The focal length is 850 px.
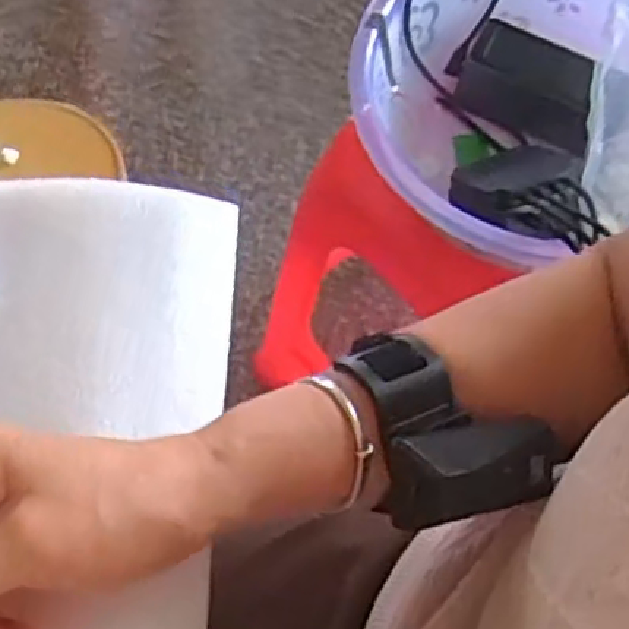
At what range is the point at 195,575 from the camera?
331mm

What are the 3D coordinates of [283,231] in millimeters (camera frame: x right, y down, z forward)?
(-48, -118, 1264)

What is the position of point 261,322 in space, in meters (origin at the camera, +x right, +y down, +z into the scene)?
(-0.076, 0.014, 1.181)

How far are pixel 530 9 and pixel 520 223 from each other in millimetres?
252

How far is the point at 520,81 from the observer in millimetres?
697

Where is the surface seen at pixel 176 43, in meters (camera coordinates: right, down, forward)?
(-0.233, -0.447, 1.456)

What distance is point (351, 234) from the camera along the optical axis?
0.76 meters

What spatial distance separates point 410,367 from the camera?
33.6 centimetres

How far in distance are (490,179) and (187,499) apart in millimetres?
424

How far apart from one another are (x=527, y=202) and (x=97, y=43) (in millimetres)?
1044

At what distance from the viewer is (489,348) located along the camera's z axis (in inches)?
13.80

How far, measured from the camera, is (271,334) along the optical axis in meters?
1.00

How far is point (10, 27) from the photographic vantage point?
1.43 m

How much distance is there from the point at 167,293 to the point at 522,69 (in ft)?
1.42

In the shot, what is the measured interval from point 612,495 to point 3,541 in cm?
18.5

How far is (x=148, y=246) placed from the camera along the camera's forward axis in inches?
15.15

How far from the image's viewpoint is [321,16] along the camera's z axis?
1.49 m

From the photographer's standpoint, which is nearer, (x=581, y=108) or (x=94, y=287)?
(x=94, y=287)

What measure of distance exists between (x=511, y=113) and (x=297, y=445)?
19.48 inches
